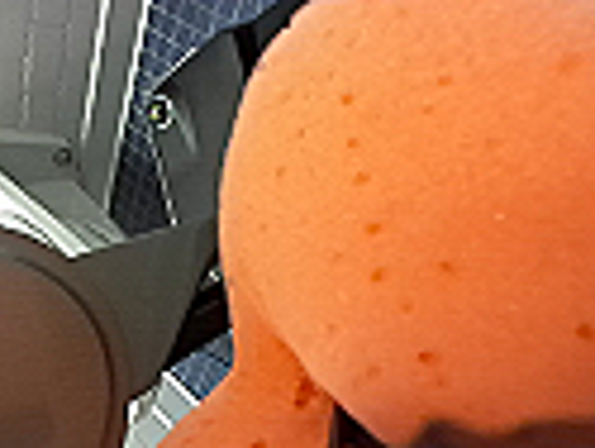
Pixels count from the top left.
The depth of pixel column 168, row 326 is nine inches.
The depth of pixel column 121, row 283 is eight inches.
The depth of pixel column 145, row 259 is nine inches.
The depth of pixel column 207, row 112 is twenty-five inches.
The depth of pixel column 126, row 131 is forty-three inches.
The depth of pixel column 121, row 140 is forty-four inches.
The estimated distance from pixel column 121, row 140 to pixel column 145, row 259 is forty inches.
